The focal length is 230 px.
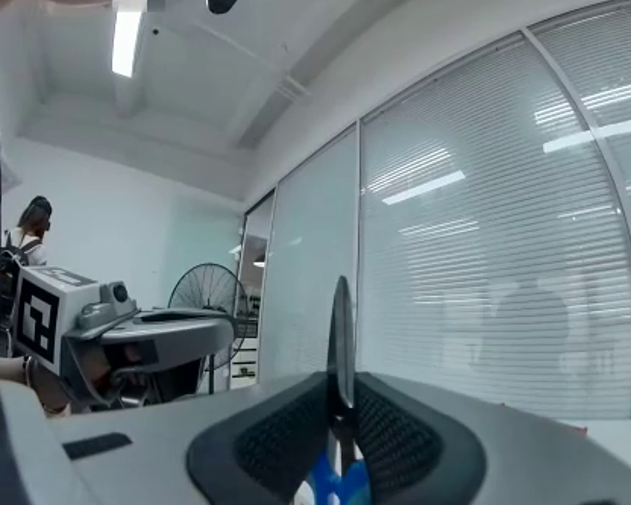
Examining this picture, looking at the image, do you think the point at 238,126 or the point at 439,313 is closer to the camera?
the point at 439,313

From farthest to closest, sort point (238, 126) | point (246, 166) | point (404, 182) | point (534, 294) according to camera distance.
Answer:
point (246, 166)
point (238, 126)
point (404, 182)
point (534, 294)

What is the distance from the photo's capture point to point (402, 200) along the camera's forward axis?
103.4 cm

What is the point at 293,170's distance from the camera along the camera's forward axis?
1990 millimetres

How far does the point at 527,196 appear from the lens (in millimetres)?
584

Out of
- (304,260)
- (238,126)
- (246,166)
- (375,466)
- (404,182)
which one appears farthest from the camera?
(246,166)

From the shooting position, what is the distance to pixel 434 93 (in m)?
0.985

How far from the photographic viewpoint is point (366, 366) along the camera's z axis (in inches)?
39.26

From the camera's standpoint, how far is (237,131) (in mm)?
2837

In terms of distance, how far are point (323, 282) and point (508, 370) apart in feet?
3.331

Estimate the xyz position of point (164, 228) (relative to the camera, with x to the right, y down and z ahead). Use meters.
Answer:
(-1.726, -0.286, 2.404)

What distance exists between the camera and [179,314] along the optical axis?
7.94 inches

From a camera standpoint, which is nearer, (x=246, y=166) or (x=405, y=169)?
(x=405, y=169)

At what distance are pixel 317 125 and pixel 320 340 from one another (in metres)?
1.698

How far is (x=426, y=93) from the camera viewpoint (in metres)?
1.026

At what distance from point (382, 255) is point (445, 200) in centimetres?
37.8

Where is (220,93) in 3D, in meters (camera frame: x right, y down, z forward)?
(-1.178, -1.928, 2.412)

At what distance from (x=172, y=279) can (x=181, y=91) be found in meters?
2.265

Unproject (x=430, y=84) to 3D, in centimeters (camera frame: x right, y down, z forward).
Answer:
(60.8, -94.2, 101.4)

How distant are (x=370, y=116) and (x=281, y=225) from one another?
1083 mm

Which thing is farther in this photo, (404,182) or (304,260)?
(304,260)

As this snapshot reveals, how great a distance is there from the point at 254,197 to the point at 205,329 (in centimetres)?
266.6

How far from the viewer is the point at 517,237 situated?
594 mm
